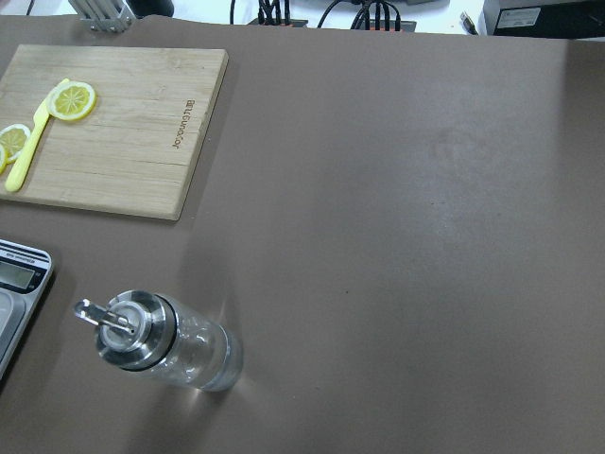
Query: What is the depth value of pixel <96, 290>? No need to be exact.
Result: It's 487 millimeters away.
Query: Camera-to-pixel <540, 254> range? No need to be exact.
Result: About 425 millimeters from the camera.
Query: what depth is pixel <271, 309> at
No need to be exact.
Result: I'd say 447 millimeters.
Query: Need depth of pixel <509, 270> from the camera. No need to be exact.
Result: Around 423 millimeters.
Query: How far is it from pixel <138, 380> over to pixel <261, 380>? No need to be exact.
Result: It's about 128 millimeters.
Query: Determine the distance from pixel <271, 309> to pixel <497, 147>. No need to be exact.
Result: Estimated: 299 millimeters.
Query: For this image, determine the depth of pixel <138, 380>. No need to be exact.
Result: Its depth is about 441 millimeters.
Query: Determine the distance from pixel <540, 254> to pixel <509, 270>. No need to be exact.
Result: About 35 millimeters apart.
